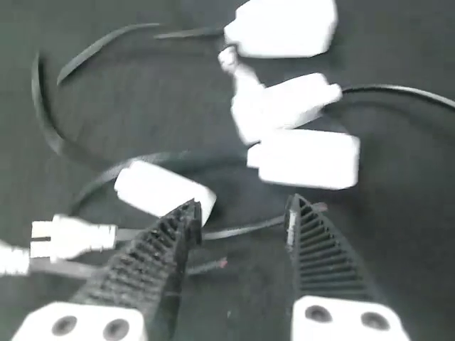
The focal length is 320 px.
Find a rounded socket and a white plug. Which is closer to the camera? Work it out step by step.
Rounded socket: pixel (163, 188), depth: about 17.5 cm
White plug: pixel (71, 234), depth: about 20.1 cm
Compare the depths: 17.5 < 20.1
Answer: rounded socket
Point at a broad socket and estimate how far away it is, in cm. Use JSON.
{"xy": [306, 158], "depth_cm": 17.3}
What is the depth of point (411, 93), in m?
0.19
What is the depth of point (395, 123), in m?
0.19
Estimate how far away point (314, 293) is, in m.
0.08
